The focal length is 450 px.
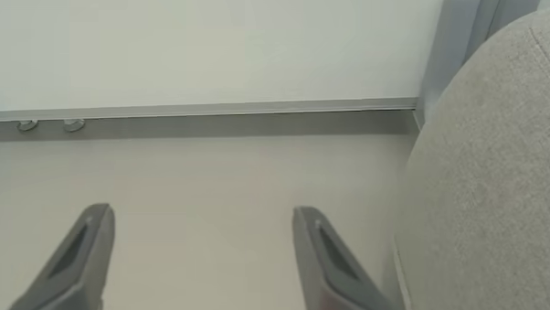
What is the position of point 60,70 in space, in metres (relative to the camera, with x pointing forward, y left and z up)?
(0.621, 0.313, 0.125)

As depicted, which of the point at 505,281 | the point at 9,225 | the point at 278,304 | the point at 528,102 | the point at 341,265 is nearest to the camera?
the point at 341,265

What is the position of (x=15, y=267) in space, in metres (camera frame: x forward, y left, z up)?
(0.542, 0.346, -0.151)

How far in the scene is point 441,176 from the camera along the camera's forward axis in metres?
0.34

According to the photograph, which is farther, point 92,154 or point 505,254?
point 92,154

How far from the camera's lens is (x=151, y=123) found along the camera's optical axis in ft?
2.51

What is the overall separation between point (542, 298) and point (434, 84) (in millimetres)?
456

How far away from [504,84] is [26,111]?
25.43 inches

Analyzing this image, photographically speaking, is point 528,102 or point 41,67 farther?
point 41,67

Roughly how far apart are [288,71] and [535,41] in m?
0.36

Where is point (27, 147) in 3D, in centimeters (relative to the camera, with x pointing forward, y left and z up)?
(72.1, 42.8, 1.5)

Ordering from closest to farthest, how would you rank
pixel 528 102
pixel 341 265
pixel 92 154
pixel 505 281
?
pixel 341 265
pixel 505 281
pixel 528 102
pixel 92 154

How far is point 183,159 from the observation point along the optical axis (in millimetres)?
697

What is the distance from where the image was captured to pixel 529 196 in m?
0.26

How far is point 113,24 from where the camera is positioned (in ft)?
1.90

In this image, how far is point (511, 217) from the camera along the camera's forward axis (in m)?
0.26

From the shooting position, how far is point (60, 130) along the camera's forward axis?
75.6 cm

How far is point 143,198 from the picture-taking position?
636 millimetres

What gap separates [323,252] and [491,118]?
0.24 meters

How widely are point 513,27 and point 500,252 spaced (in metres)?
0.16

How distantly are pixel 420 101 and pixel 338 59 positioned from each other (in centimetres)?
13.0

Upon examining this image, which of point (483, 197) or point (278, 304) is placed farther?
point (278, 304)

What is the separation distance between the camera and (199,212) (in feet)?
2.03
